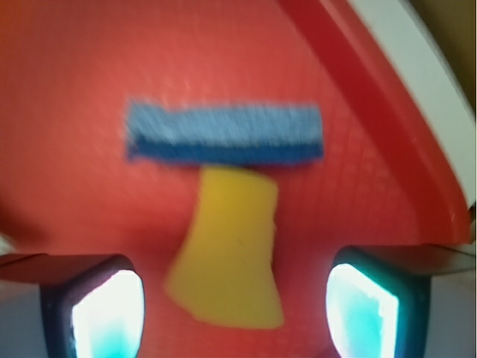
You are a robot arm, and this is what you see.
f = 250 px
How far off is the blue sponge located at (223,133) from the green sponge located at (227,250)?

The distance is about 38 mm.

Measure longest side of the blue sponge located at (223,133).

My estimate is 62 mm.

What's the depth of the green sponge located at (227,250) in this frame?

Roughly 81 mm from the viewpoint.

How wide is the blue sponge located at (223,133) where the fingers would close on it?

roughly 18 mm

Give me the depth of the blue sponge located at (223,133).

77 mm from the camera.

